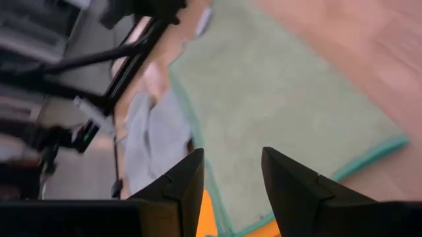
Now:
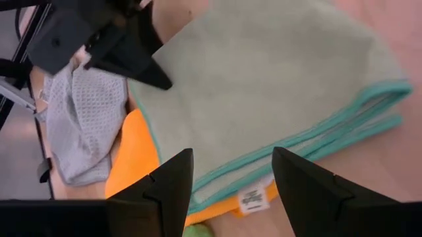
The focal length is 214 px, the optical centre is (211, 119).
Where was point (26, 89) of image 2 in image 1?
[110, 117]
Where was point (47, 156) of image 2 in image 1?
[119, 177]
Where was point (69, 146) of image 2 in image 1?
[139, 171]
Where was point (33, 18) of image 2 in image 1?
[125, 63]
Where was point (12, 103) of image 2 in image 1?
[99, 126]
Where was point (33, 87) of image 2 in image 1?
[116, 117]
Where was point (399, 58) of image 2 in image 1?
out of view
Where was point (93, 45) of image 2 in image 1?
moved
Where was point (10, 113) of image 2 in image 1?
[96, 134]
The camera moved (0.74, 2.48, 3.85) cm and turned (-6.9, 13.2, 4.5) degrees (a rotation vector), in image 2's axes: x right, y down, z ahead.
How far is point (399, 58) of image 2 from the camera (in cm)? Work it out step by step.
In image 1: out of view, so can't triangulate
Depth ≈ 14.6 cm
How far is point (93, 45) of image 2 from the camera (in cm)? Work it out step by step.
In image 1: it moved, so can't triangulate
Depth ≈ 14.1 cm
